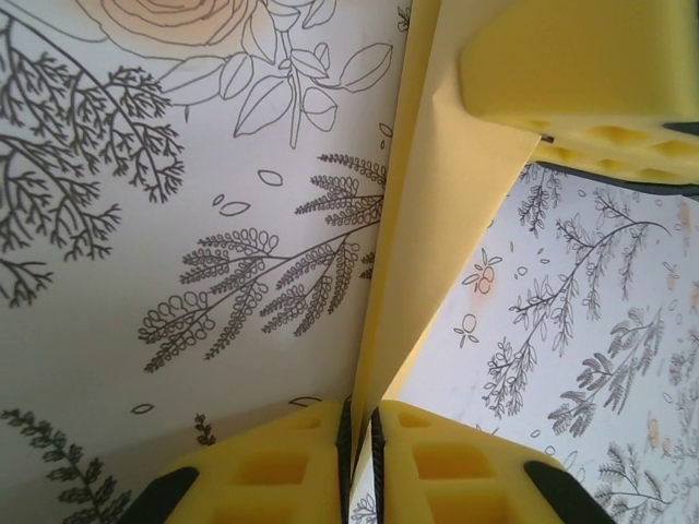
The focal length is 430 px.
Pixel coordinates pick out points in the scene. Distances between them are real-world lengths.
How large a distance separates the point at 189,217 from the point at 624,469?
8.06 inches

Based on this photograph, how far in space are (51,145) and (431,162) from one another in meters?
0.068

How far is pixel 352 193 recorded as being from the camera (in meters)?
0.100

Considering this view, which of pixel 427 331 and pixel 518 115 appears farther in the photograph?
pixel 427 331

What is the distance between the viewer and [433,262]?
0.295 ft

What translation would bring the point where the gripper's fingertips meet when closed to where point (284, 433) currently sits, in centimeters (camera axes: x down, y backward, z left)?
(-0.4, 1.9, 1.4)

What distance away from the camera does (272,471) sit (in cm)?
7.2

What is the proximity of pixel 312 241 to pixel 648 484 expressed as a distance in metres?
0.209

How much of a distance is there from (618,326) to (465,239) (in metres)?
0.132

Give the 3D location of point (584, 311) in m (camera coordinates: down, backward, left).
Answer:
(0.019, -0.164, -0.090)

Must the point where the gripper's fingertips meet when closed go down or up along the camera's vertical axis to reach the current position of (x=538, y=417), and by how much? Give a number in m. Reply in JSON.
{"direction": "down", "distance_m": 0.018}

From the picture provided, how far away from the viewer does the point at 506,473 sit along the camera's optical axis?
0.201 ft

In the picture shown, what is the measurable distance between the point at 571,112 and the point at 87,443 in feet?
0.324

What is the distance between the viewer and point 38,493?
6.5cm

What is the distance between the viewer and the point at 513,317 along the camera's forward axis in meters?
0.136

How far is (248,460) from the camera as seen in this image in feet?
0.231

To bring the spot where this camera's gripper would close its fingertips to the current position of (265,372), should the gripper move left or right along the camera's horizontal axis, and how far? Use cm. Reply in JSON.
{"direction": "left", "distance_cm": 2.0}

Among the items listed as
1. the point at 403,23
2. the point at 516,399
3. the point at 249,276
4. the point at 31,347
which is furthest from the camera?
the point at 516,399

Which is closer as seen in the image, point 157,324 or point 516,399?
point 157,324

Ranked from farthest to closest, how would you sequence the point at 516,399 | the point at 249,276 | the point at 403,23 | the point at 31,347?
the point at 516,399
the point at 403,23
the point at 249,276
the point at 31,347

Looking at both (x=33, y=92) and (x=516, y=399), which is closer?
(x=33, y=92)

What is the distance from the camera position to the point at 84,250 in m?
0.068

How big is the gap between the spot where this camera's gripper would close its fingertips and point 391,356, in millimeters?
15

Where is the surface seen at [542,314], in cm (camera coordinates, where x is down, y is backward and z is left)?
(1.8, -14.6, -6.5)

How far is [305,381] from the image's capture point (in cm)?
9.2

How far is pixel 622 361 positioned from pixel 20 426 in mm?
205

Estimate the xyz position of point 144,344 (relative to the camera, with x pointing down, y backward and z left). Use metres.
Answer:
(0.014, -0.073, 0.036)
